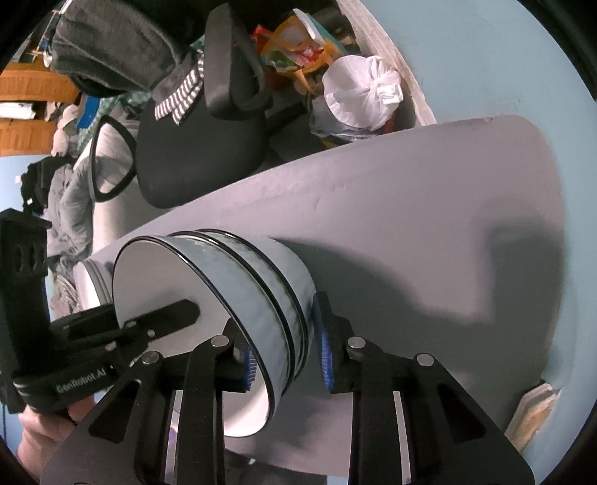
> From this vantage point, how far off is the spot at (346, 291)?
6.1 inches
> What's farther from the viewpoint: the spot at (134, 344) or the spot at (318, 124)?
the spot at (318, 124)
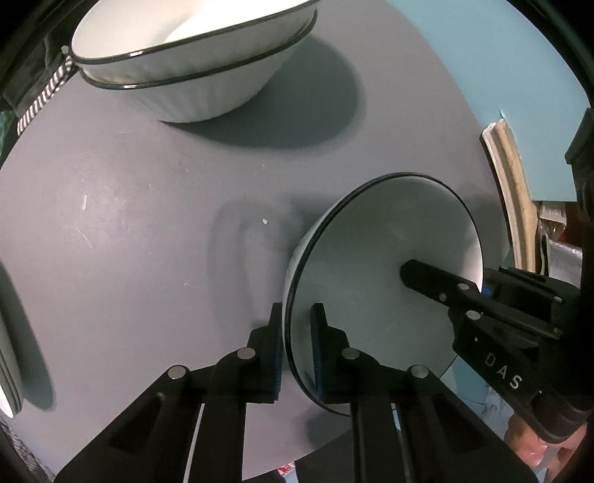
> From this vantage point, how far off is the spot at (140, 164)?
3.8 inches
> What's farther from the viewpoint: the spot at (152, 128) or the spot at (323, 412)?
the spot at (323, 412)
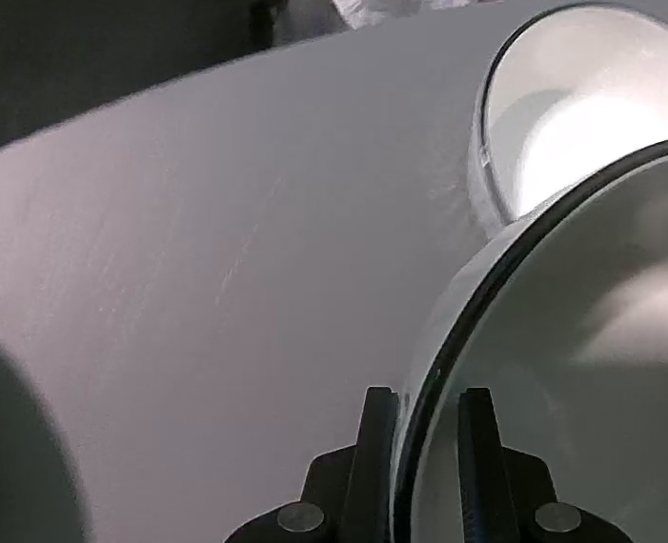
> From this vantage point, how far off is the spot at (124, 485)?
8.0 inches
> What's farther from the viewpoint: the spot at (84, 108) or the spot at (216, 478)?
the spot at (84, 108)
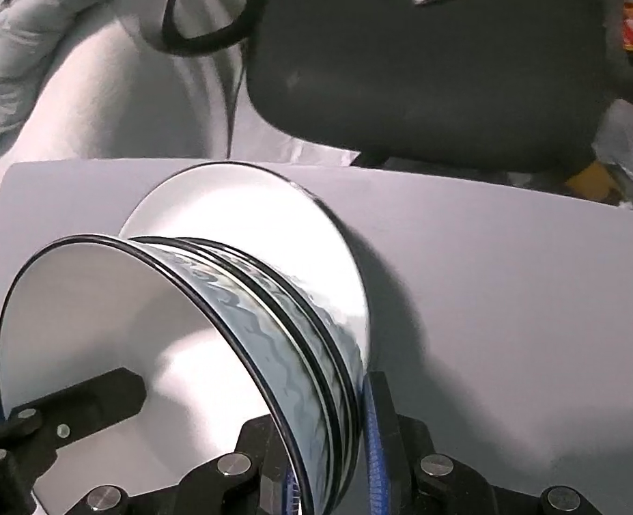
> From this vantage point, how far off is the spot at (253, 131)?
42.5 inches
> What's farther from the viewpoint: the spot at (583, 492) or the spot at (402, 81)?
the spot at (402, 81)
